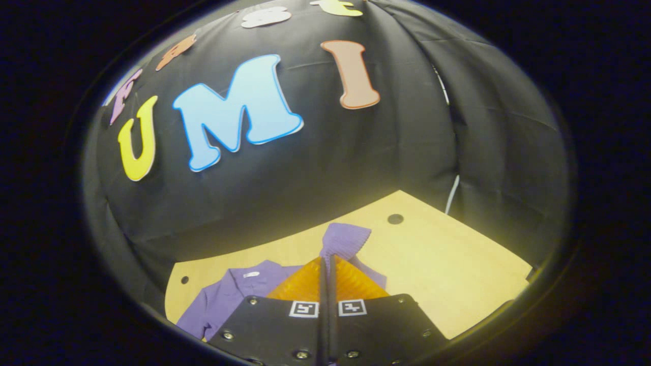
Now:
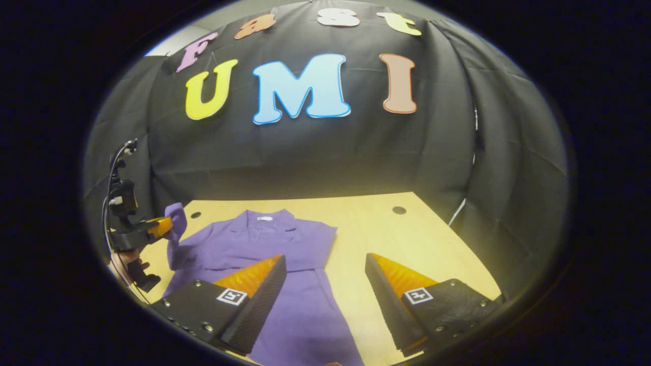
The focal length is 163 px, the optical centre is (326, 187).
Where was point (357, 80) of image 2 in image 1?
[300, 80]
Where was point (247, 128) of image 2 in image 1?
[189, 178]
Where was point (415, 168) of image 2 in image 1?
[396, 165]
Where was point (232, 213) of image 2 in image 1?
[218, 274]
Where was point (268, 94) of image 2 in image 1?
[196, 130]
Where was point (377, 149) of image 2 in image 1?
[348, 158]
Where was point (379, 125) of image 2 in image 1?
[342, 129]
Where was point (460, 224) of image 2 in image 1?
[460, 209]
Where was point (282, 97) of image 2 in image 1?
[214, 129]
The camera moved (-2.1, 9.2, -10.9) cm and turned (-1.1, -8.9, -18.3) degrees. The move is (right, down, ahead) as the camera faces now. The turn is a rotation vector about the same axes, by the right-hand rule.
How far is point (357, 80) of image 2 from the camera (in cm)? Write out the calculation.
Same point in image 1: (300, 80)
Lens distortion: too large to triangulate
Depth by eye ≈ 44.8 cm
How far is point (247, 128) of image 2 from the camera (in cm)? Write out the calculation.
Same point in image 1: (189, 178)
Lens distortion: too large to triangulate
Depth by eye ≈ 53.0 cm
